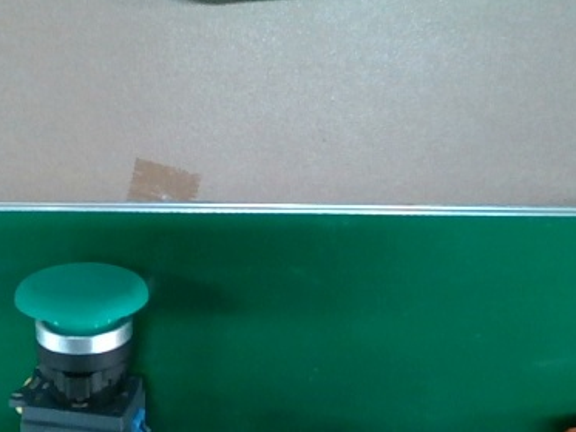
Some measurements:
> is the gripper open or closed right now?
can't tell, the gripper's jaws aren't clearly visible in this view.
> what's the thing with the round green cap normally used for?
pressing to operate a machine
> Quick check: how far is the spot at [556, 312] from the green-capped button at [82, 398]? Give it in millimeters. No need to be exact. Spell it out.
one hundred forty-seven millimetres
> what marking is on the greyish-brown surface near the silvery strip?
a small brown patch with jagged edges
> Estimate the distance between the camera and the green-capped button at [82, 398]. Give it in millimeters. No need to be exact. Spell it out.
one hundred sixty-five millimetres
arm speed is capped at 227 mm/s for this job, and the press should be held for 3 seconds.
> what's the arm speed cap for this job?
227 mm/s
